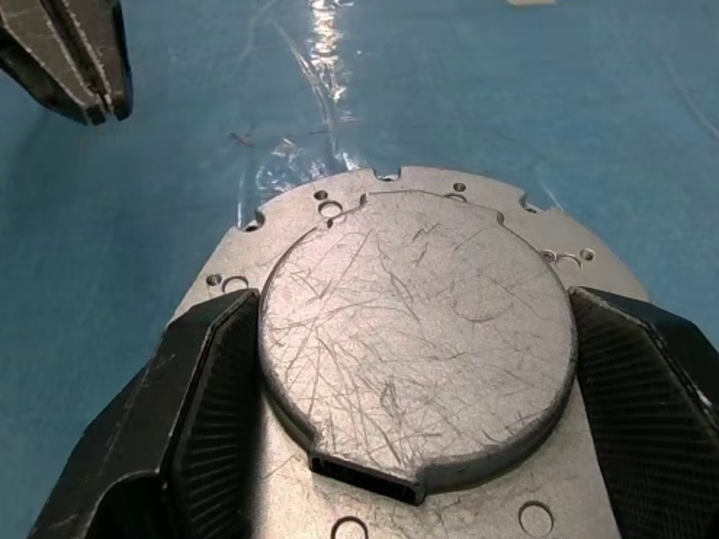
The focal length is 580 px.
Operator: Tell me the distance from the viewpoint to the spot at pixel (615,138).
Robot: 21.6 cm
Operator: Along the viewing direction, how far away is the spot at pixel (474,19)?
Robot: 29.6 cm
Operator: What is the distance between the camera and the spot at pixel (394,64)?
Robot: 26.3 cm
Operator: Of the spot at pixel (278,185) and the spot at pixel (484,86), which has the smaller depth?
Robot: the spot at pixel (278,185)
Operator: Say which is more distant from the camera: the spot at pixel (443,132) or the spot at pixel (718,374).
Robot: the spot at pixel (443,132)
